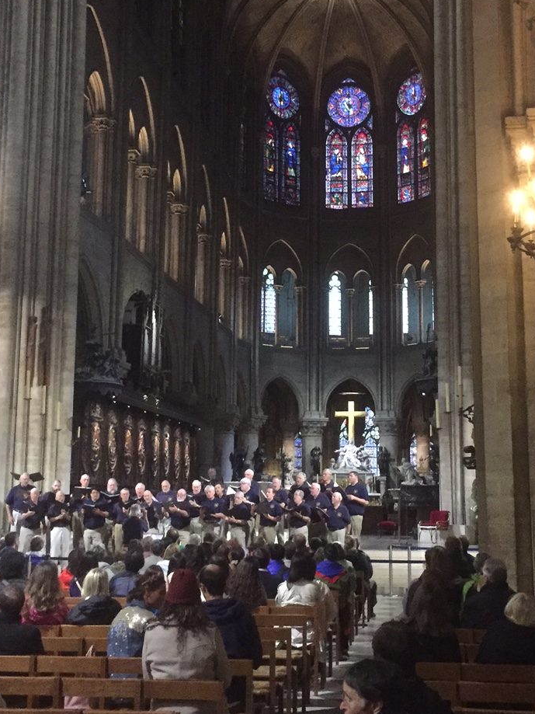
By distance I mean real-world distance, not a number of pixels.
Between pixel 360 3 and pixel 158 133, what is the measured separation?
1598 centimetres

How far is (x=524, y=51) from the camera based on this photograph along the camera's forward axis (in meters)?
11.6

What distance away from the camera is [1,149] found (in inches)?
816

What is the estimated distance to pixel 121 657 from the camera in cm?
553

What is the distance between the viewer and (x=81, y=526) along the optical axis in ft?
58.6

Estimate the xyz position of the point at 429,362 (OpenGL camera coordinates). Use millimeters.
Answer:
(4691, -151, -31540)

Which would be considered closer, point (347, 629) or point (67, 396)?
point (347, 629)

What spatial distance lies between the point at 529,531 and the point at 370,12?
34951mm

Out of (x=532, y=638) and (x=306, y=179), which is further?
(x=306, y=179)

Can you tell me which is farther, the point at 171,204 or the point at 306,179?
the point at 306,179

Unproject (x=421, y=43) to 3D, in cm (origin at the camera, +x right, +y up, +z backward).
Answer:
(585, 1191, -4085)

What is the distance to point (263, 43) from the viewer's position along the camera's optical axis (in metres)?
41.8

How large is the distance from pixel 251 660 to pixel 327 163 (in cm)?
3980

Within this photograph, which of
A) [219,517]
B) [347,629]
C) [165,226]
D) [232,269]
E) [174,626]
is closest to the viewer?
[174,626]

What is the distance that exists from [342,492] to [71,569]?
1105 centimetres

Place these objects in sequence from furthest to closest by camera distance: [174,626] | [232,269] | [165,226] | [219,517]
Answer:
[232,269]
[165,226]
[219,517]
[174,626]

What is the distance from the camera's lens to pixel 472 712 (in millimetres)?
4014

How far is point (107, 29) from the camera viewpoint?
25308mm

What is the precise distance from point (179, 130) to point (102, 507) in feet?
56.0

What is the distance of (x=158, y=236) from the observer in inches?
1144

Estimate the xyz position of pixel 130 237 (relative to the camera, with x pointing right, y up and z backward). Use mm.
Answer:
(-3483, 3058, -27904)

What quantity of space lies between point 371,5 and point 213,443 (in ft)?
60.3

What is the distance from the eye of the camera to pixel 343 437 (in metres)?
38.8
